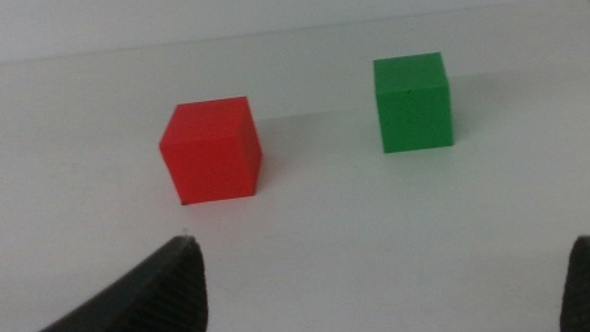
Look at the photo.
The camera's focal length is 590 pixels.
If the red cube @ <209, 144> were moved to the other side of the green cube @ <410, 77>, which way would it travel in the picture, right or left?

Right.

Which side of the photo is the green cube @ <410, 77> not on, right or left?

Left.

